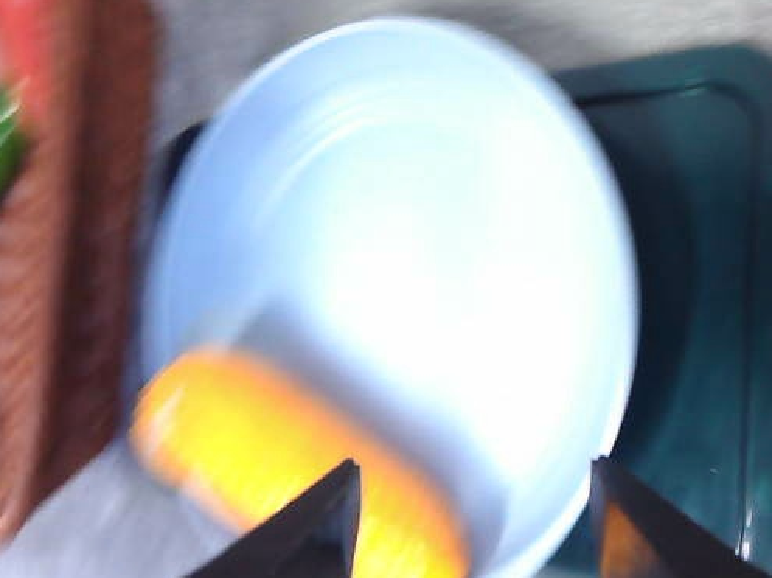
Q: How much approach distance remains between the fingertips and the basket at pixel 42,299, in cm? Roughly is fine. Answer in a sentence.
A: Depth-wise, along the approach, the basket at pixel 42,299 lies in front of the fingers by 15 cm.
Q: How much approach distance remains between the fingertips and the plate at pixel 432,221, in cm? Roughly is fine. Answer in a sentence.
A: Depth-wise, along the approach, the plate at pixel 432,221 lies in front of the fingers by 13 cm.
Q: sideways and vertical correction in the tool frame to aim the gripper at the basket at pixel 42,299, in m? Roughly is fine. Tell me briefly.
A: It's 0.17 m to the left and 0.02 m down.
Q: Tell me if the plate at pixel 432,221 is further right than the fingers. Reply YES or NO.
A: NO
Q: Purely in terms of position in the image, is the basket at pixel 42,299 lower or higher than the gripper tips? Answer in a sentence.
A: In the image, the basket at pixel 42,299 appears higher than the gripper tips.
